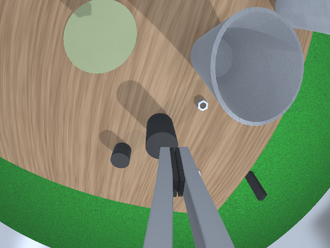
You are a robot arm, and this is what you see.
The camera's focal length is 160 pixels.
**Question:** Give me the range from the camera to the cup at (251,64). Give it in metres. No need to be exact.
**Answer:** 0.15 metres

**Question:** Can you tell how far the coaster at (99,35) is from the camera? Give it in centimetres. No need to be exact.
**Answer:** 16 centimetres

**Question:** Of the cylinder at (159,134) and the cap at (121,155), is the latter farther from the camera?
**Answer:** Yes

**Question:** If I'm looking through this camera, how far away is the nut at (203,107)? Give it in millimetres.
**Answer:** 208 millimetres

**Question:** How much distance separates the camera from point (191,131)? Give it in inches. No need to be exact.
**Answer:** 9 inches

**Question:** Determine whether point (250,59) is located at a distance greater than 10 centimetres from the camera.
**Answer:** Yes

